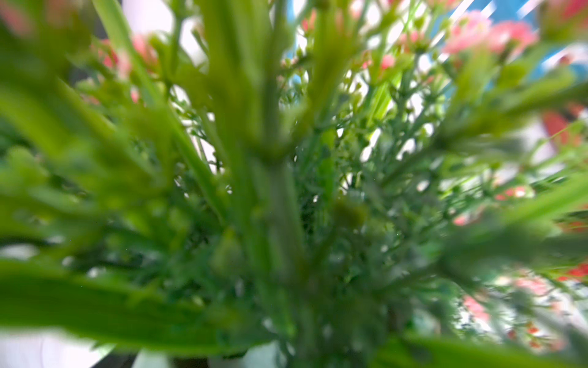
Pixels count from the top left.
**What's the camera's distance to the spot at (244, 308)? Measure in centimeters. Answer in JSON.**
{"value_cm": 7.7}

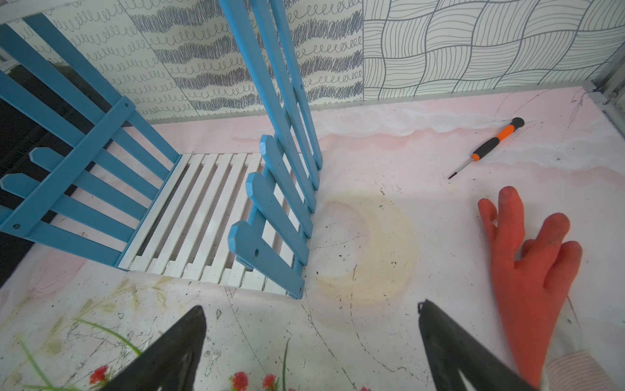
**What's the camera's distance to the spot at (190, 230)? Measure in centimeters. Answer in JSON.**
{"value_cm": 33.1}

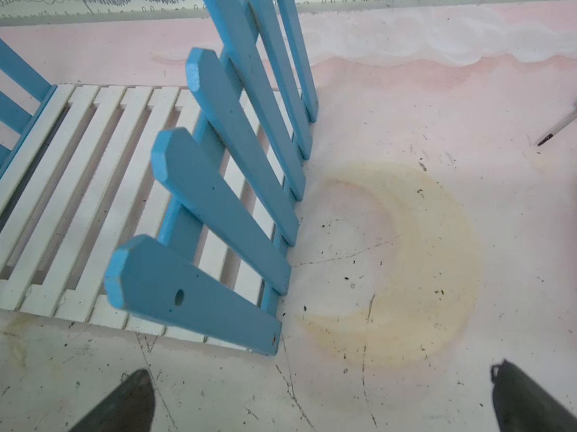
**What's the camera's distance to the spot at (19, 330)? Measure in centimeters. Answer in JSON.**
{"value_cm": 30.1}

